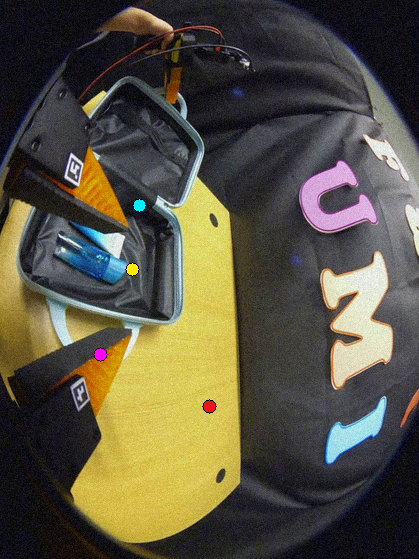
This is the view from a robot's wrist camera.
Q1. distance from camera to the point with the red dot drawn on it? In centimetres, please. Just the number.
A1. 46.3

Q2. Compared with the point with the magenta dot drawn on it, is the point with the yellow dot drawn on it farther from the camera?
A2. Yes

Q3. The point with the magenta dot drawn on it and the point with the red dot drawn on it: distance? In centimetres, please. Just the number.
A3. 49.0

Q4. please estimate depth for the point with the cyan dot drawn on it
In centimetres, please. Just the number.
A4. 33.6

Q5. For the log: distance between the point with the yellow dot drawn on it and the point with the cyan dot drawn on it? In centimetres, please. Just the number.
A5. 12.6

